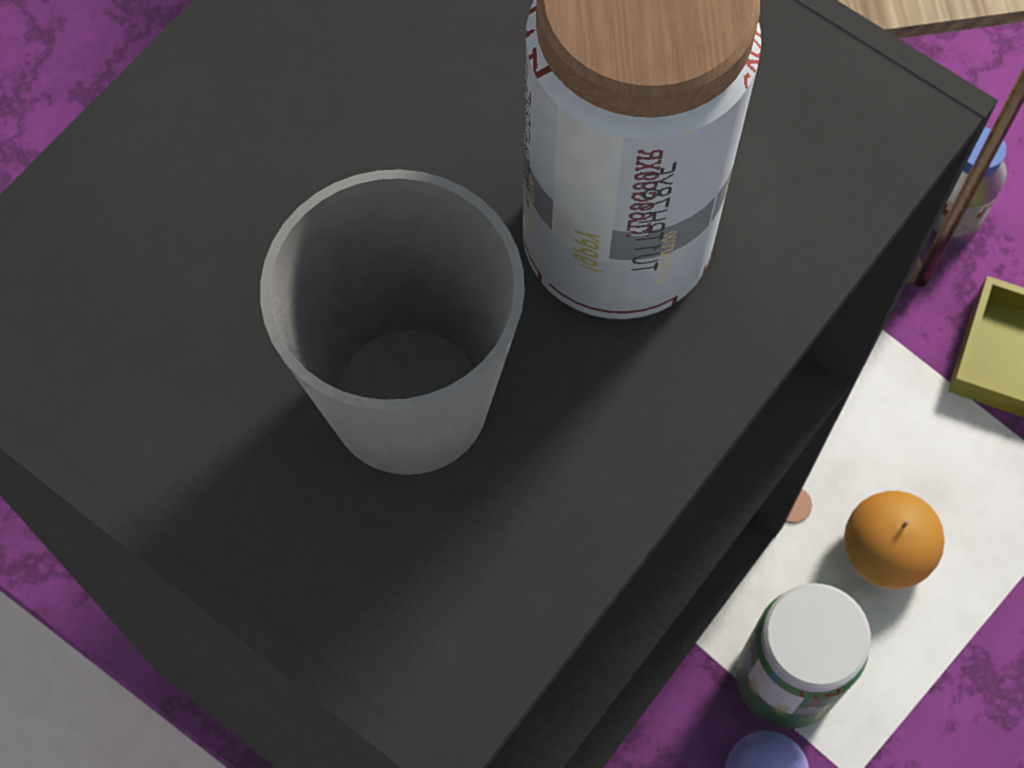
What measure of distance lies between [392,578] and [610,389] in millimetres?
98

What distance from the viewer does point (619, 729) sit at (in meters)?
1.060

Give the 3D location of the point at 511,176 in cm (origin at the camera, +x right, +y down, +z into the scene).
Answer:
(0.0, -7.4, 61.3)

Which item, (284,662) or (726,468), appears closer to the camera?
(284,662)

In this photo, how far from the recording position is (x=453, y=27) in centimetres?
63.6

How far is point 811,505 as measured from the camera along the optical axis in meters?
1.120

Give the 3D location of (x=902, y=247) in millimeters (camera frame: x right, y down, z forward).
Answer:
(165, -58, 728)

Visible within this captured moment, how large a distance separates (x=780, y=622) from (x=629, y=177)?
20.98 inches

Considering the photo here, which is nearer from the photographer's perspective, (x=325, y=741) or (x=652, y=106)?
(x=652, y=106)

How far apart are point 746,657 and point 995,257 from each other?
355mm

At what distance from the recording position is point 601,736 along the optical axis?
41.65 inches

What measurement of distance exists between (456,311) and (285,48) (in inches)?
5.38

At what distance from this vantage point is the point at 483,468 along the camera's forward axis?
572mm

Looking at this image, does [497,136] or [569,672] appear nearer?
[497,136]

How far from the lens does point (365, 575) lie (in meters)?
0.558

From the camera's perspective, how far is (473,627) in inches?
21.74

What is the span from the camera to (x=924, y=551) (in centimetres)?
105.7

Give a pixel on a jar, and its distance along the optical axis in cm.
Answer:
[803,655], 96.8 cm
